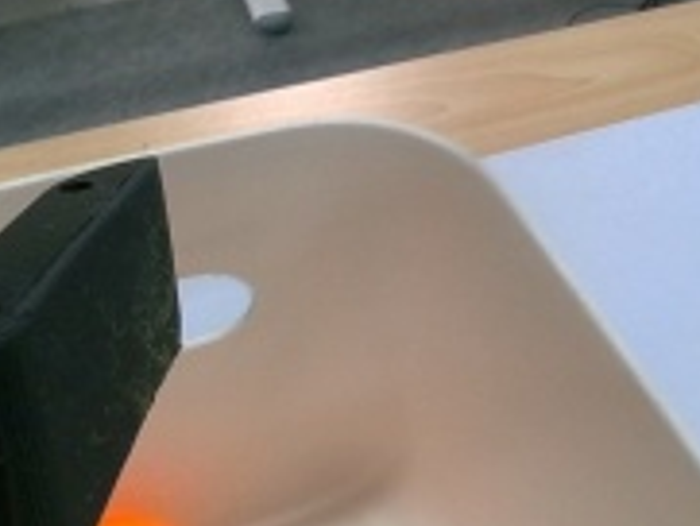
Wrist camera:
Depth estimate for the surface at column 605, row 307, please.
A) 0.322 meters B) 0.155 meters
A
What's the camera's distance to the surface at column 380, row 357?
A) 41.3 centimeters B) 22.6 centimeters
B
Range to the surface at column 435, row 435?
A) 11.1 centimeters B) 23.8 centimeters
B
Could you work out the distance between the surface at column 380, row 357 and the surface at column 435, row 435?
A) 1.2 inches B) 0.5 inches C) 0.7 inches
A
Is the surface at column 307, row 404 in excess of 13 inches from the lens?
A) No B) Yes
A
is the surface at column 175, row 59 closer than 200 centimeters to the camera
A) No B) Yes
B
